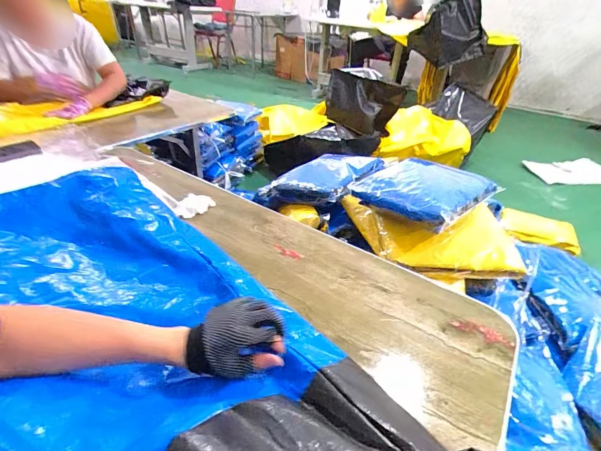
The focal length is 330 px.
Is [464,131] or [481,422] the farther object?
[464,131]

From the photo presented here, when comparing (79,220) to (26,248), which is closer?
(26,248)

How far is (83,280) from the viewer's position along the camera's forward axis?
1.820 feet

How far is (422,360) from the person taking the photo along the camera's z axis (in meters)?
0.495

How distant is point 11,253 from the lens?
565 millimetres

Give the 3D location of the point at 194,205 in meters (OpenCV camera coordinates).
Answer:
(-0.259, -0.048, 0.812)

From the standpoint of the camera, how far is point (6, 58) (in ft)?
4.399

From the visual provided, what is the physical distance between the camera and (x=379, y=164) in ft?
3.757

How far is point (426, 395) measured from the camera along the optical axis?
453mm

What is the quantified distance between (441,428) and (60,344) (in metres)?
0.473

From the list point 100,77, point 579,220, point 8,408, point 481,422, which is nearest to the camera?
point 8,408

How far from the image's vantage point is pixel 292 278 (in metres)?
0.629

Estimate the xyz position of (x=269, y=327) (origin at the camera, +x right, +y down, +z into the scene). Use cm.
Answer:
(-4.0, 13.1, 42.6)

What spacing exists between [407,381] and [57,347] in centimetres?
44.5

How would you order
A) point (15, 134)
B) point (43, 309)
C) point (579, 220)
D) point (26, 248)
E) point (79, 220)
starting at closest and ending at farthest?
point (43, 309), point (26, 248), point (79, 220), point (15, 134), point (579, 220)

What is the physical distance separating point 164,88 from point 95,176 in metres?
0.945

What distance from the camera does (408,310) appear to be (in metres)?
0.577

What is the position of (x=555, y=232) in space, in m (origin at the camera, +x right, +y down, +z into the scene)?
(1.169, 0.030, 1.524)

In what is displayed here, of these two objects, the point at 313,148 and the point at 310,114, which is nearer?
the point at 313,148

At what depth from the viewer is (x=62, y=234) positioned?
25.31 inches

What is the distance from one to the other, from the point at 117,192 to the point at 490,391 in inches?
29.83

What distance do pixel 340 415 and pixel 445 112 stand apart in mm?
2383

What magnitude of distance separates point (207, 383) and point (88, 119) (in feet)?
4.138
